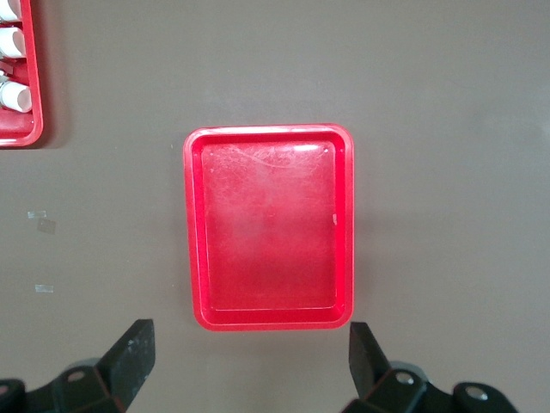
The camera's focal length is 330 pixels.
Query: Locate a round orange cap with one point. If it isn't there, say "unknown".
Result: unknown
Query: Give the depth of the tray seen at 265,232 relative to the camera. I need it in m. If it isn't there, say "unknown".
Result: 0.560
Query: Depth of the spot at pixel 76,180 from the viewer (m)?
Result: 0.555
